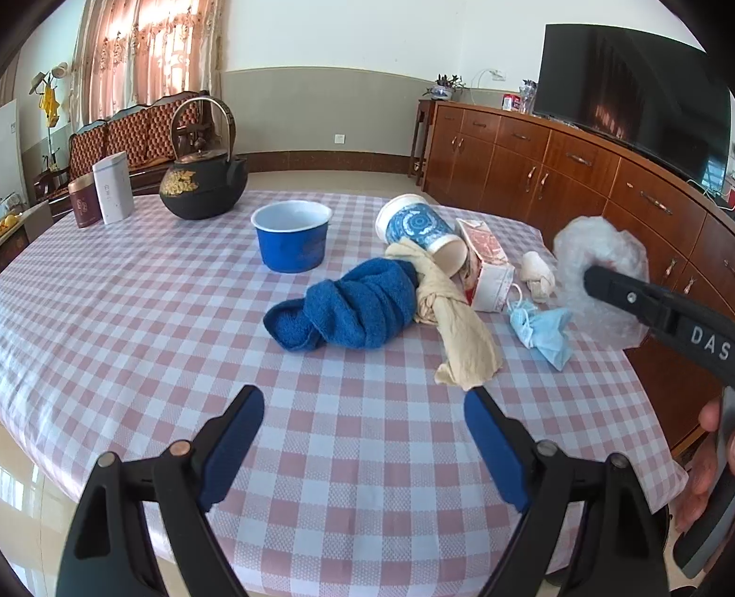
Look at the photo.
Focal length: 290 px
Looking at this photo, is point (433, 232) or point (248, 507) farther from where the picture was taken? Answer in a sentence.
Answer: In terms of distance to the camera, between point (433, 232) and point (248, 507) the larger belongs to point (433, 232).
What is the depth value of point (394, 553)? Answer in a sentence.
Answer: From where the picture was taken, point (394, 553) is about 9.9 cm away.
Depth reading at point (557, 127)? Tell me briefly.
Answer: Measured from the camera, point (557, 127) is 84.8 cm away.
